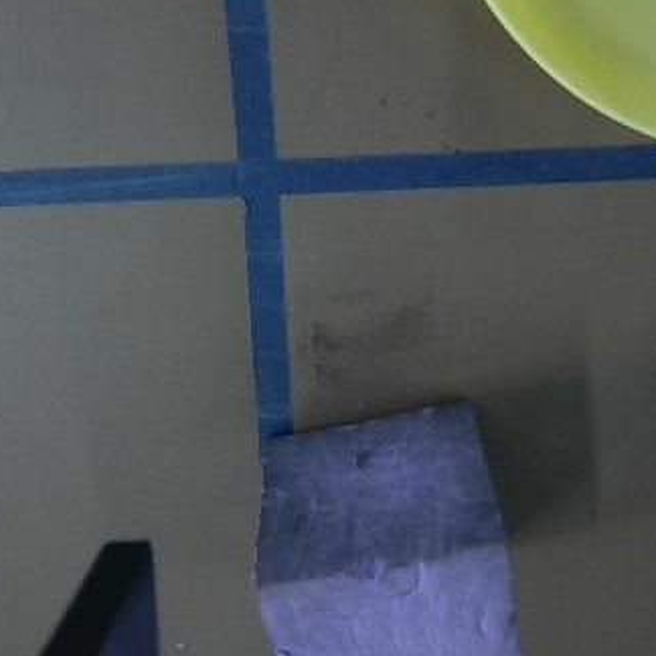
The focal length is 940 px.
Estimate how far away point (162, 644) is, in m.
0.30
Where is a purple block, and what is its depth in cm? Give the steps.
Position in the image: (391, 551)
Endpoints: (258, 582), (506, 545)
Apparent size = sqrt((506 - 258)^2 + (582 - 545)^2) = 251 px
Real size: about 5.9 cm
Depth = focal length * real size / apparent size = 940 * 5.9 / 251 = 22.1 cm
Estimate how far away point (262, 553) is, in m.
0.23
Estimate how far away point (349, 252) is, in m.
0.25
